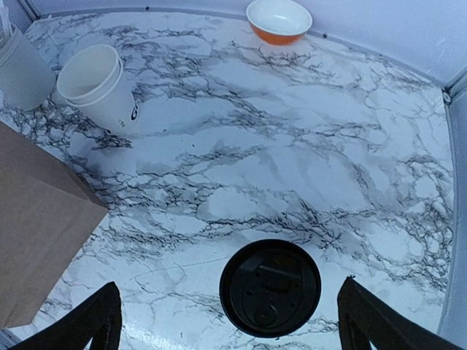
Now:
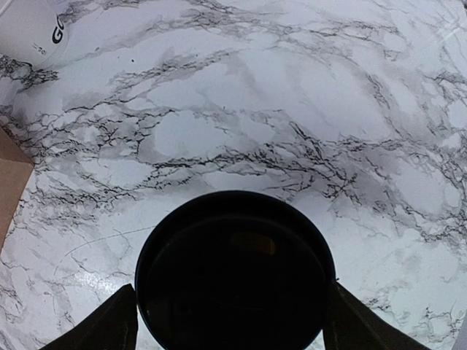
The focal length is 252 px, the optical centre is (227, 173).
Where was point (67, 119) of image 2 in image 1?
[140, 180]
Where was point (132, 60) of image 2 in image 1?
[193, 145]
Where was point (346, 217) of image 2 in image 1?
[333, 262]
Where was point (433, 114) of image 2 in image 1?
[401, 189]
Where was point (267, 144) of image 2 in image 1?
[283, 213]
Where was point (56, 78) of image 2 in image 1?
[130, 146]
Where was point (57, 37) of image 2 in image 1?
[134, 115]
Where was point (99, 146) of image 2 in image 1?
[167, 204]
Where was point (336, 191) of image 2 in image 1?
[326, 244]
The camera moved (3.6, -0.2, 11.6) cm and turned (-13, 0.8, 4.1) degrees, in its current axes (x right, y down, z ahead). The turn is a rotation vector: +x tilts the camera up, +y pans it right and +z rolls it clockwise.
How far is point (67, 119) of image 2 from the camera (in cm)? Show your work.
In image 1: (140, 180)
Lens distortion: too large to triangulate
Estimated depth: about 22.1 cm
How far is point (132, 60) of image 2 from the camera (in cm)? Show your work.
In image 1: (193, 145)
Lens distortion: too large to triangulate
Estimated depth: about 22.5 cm
